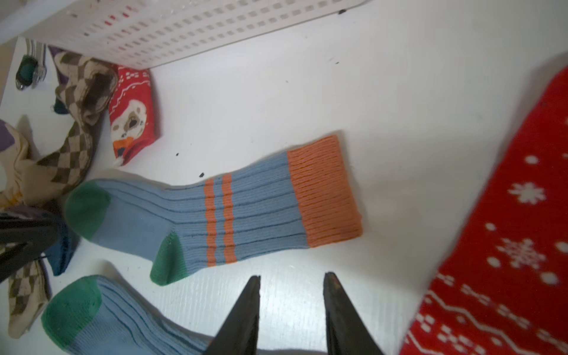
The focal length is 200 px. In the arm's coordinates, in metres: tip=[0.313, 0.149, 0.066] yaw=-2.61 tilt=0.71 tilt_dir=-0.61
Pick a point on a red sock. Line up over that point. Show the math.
Red sock: at (494, 307)
Where the gripper would land: (311, 262)
Offset right in the image ~ 0.100 m
Offset up in the image ~ -0.013 m
Image right, in the arm's axes = (cos(yaw), sin(yaw)) = (cos(-2.61), sin(-2.61)) = (-0.862, -0.507)
Image up, in the arm's axes = (-sin(yaw), cos(yaw)) = (0.507, -0.862)
Move = offset right * image right + offset up * image up = 0.100 * (-0.862, -0.507) + (-0.013) * (0.507, -0.862) = (-0.093, -0.039) m
Target = tip + move = (0.313, 0.149) + (-0.093, -0.039) = (0.220, 0.110) m
Distance to move = sqrt((-0.093)**2 + (-0.039)**2) = 0.101 m
Lined up before moving (within 0.02 m)? 0.101 >= 0.02, so no
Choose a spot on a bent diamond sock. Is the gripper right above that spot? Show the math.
Bent diamond sock: at (282, 203)
Where the gripper would land: (311, 262)
Offset right in the image ~ -0.021 m
Offset up in the image ~ 0.040 m
Image right, in the arm's axes = (cos(yaw), sin(yaw)) = (cos(-2.61), sin(-2.61)) = (-0.862, -0.507)
Image up, in the arm's axes = (-sin(yaw), cos(yaw)) = (0.507, -0.862)
Move = offset right * image right + offset up * image up = -0.021 * (-0.862, -0.507) + 0.040 * (0.507, -0.862) = (0.038, -0.024) m
Target = tip + move = (0.313, 0.149) + (0.038, -0.024) = (0.351, 0.125) m
Distance to move = sqrt(0.038**2 + (-0.024)**2) = 0.045 m
Lined up (within 0.02 m)? 0.045 >= 0.02, so no
